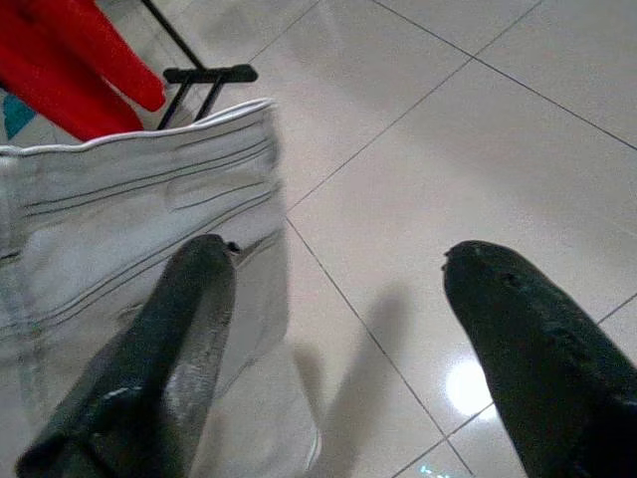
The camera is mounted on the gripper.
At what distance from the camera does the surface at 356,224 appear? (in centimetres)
88.0 centimetres
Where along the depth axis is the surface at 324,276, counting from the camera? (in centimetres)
86.9 centimetres
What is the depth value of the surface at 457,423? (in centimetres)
65.8 centimetres
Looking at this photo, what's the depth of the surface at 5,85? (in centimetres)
85.7 centimetres
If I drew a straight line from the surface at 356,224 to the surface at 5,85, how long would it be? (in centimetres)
81.0 centimetres
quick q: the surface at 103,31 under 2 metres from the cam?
yes
